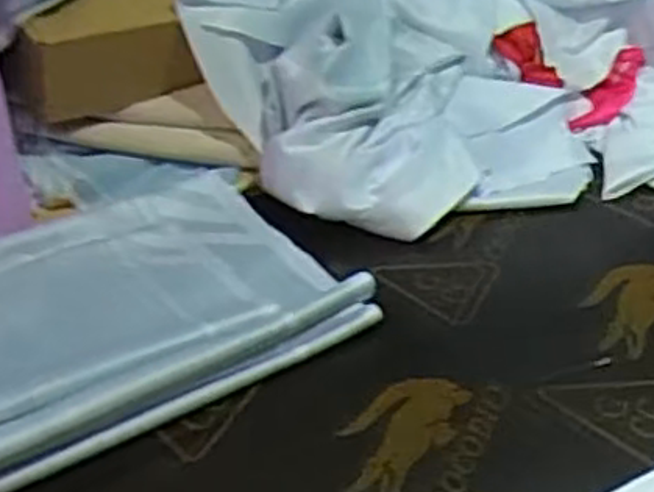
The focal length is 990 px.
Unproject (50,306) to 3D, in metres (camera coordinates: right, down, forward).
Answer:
(-0.172, 0.038, 0.636)

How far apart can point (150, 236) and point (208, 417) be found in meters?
0.169

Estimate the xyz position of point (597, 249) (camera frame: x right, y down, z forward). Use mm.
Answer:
(200, 2, 723)

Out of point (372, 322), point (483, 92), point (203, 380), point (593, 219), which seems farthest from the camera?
point (483, 92)

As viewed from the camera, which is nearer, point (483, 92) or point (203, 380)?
point (203, 380)

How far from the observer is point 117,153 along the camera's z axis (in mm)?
769

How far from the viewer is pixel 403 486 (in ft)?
1.711

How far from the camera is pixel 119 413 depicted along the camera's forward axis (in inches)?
22.09

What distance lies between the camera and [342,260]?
71.6cm

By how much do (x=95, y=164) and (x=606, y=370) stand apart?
0.408m

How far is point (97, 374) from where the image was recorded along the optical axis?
0.573 m

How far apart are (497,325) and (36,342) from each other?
0.941ft

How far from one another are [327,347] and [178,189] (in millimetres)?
196

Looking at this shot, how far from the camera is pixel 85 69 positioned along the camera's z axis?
0.728 m

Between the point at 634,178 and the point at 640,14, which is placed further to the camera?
the point at 640,14

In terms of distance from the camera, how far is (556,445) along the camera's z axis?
0.549m

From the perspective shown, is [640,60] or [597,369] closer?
[597,369]

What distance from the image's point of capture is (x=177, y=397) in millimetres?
578

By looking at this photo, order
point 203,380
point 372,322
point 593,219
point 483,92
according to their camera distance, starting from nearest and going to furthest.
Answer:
point 203,380, point 372,322, point 593,219, point 483,92

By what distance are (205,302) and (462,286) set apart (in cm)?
17.7

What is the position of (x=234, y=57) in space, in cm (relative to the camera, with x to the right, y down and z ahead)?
(-7.0, -14.5, 77.0)

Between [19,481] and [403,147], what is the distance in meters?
0.374

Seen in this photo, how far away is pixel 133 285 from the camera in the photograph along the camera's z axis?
661 mm
